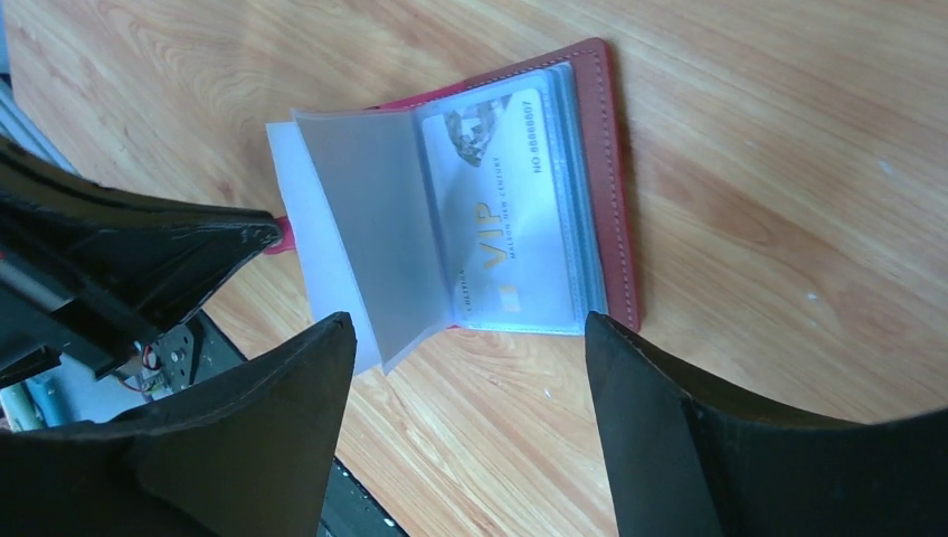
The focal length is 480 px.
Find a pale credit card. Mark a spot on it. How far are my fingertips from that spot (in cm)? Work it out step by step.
Where the fingertips would meet: pixel (449, 324), depth ≈ 14.9 cm
Pale credit card: pixel (482, 125), depth ≈ 17.7 cm
Forward = object depth - fingertip depth = 17.7 - 14.9 = 2.8 cm
Right of the fingertips ≈ 1.1 cm
Down from the fingertips ≈ -6.9 cm
Straight-line distance = sqrt(forward^2 + right^2 + down^2) = sqrt(2.8^2 + 1.1^2 + (-6.9)^2) = 7.5 cm
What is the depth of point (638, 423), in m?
0.10
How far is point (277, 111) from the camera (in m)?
0.26
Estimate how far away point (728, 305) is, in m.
0.16
